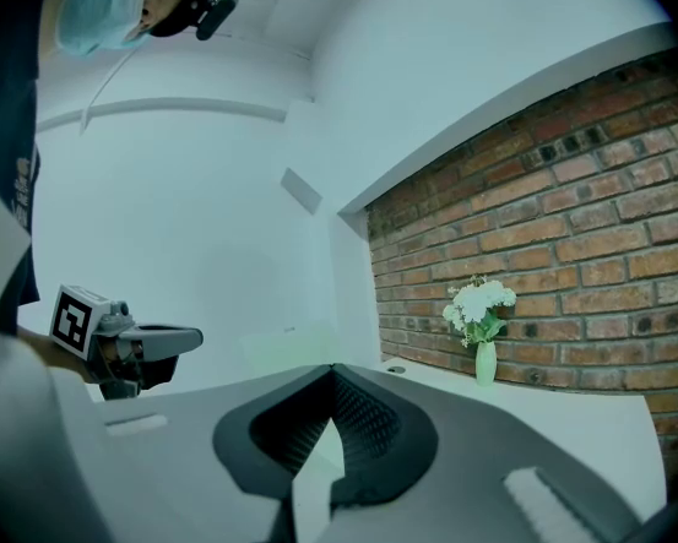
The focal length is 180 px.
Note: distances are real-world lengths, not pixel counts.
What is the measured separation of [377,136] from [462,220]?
39.4cm

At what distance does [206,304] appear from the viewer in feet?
2.01

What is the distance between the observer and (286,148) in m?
0.78

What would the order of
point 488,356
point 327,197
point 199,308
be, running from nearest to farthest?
point 488,356
point 199,308
point 327,197

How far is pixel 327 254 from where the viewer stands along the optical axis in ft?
2.56

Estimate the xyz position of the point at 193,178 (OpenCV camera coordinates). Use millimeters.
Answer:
(-649, -423, 642)

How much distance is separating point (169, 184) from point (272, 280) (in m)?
0.64

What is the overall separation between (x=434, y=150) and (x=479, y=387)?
0.66 meters

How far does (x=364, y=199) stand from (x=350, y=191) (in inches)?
2.60

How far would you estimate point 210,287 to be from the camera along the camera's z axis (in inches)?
24.87

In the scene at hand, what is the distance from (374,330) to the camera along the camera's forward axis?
0.81 metres

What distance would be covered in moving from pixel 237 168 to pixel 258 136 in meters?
0.26

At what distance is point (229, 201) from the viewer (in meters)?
0.72

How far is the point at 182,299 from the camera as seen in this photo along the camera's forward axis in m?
0.57

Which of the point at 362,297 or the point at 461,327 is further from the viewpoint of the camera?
the point at 362,297

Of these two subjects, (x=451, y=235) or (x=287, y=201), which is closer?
(x=451, y=235)

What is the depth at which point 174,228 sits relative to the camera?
1.919ft

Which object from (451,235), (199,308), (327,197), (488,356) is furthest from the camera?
(327,197)

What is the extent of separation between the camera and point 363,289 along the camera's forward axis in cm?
82.0

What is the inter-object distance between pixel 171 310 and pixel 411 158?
97.2 centimetres

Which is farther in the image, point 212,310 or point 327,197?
point 327,197

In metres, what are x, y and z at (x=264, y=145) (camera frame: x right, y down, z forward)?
(-0.396, -0.682, 0.838)

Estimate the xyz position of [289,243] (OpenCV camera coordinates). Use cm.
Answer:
(-22.7, -13.2, 83.1)
